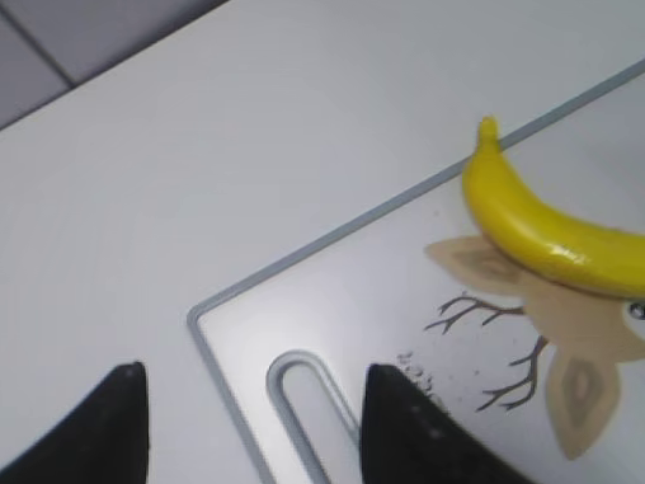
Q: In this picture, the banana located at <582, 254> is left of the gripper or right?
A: Easy: right.
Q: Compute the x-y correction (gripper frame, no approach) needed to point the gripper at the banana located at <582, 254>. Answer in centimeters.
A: Move 17.8cm right and 5.0cm down.
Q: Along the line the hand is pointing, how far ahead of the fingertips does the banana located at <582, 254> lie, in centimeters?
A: Roughly 21.3cm ahead of the tips.
